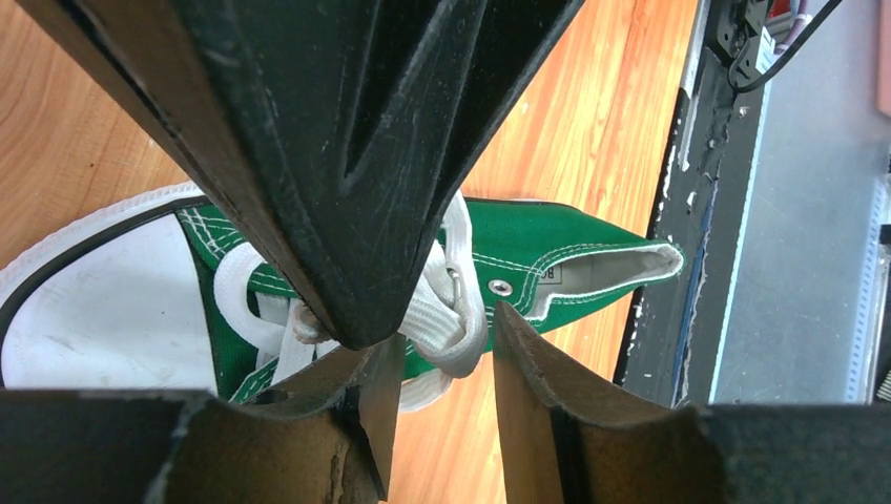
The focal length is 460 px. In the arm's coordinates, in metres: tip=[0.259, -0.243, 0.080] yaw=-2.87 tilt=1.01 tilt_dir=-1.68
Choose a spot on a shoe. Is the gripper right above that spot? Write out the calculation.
Shoe: pixel (119, 294)
Spot straight below the gripper: (367, 293)
Offset right in the picture ~ -0.091 m
Offset up in the picture ~ 0.005 m
Picture right, in the arm's axes = (cos(yaw), sin(yaw)) = (cos(-2.87), sin(-2.87)) = (-0.963, -0.268)
Picture up, in the arm's axes = (-sin(yaw), cos(yaw)) = (0.268, -0.963)
Move = offset right * picture right + offset up * picture up = -0.091 * (-0.963, -0.268) + 0.005 * (0.268, -0.963) = (0.089, 0.020) m
Target = tip + move = (0.259, -0.243) + (0.089, 0.020) = (0.348, -0.223) m
Distance to move = sqrt(0.089**2 + 0.020**2) = 0.091 m
Lined up (within 0.02 m)? 0.091 >= 0.02, so no
